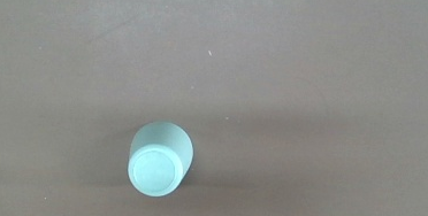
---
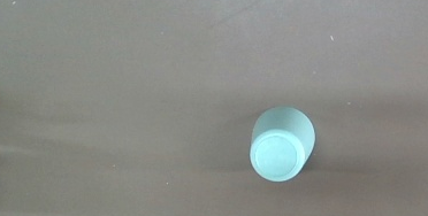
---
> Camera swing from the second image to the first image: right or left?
Right.
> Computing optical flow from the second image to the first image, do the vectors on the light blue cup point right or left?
Left.
